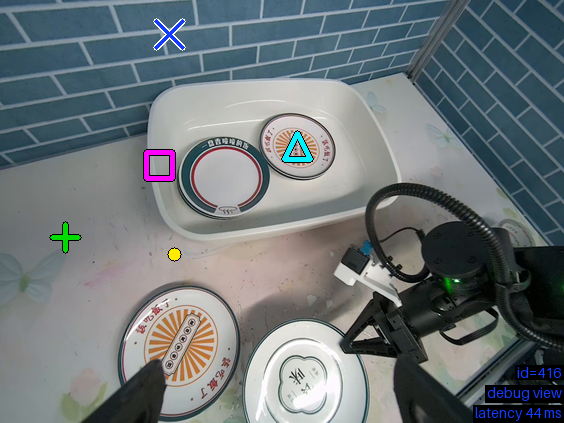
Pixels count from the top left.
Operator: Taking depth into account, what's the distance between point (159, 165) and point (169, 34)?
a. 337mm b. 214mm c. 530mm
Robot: b.
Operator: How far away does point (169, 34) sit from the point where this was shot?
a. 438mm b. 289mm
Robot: a.
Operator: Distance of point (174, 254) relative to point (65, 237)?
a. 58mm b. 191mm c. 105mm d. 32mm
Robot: b.
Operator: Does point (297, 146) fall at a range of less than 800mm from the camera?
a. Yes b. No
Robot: a.
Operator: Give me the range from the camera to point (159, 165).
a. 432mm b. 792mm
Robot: a.
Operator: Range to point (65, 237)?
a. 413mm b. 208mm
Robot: a.
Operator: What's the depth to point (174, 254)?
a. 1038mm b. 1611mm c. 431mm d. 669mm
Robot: c.
